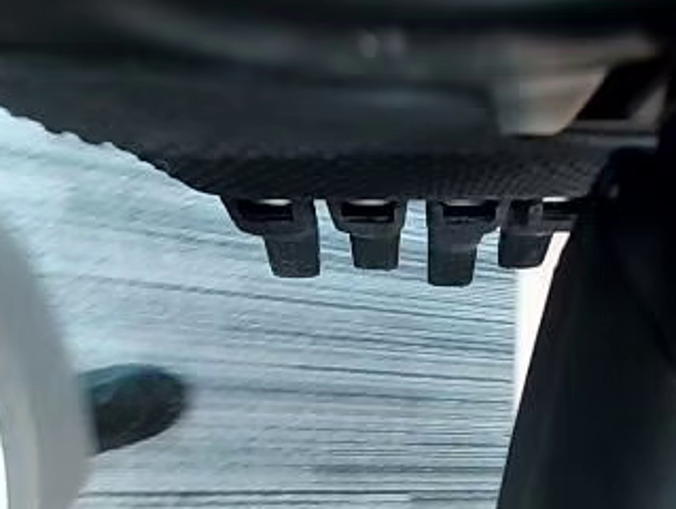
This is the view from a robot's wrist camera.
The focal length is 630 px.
**Along the viewing direction, how far away is the spot at pixel (549,448) (m)? Number only.**
0.059

**How much distance separates the camera from the spot at pixel (111,136) (m)? Number only.**
0.073

**Guess how far the spot at pixel (505,361) is from the lens. [m] Number only.**
0.688

**Estimate how far from the lens the spot at pixel (473,416) is. [m] Number only.**
0.663

**the depth at the spot at pixel (270,433) (m)? Number only.**
0.602

